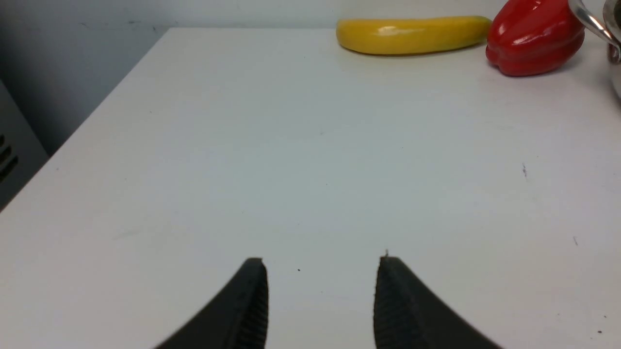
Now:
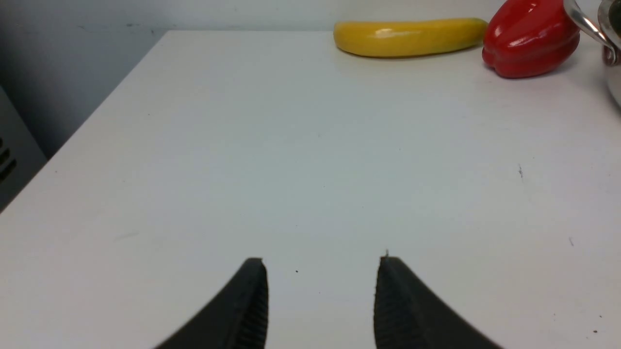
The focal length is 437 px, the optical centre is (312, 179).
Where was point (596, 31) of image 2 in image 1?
[602, 29]
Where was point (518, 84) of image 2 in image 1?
[522, 82]
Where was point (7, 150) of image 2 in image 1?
[8, 147]
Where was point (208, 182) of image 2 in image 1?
[210, 180]
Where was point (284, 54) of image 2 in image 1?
[286, 52]
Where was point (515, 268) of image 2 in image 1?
[519, 268]
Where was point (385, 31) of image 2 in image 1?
[389, 28]
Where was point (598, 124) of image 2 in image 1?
[602, 123]
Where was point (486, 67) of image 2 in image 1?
[489, 65]
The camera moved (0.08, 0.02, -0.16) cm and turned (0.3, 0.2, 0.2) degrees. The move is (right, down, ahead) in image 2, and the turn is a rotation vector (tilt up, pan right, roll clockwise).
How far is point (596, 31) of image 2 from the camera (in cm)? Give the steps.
Match in image 1: (602, 29)
Lens distortion: small
Without the rotation = (602, 29) rotated by (-0.3, -0.2, -0.2) degrees = (599, 31)
Disparity in x = 599 − 596 = 3 px, too small to triangulate
Depth ≈ 34.3 cm
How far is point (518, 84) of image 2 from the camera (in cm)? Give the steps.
Match in image 1: (522, 82)
Lens distortion: small
Without the rotation = (522, 82) rotated by (-0.3, -0.2, -0.2) degrees = (520, 84)
Disparity in x = 520 − 518 = 2 px, too small to triangulate
Depth ≈ 43.5 cm
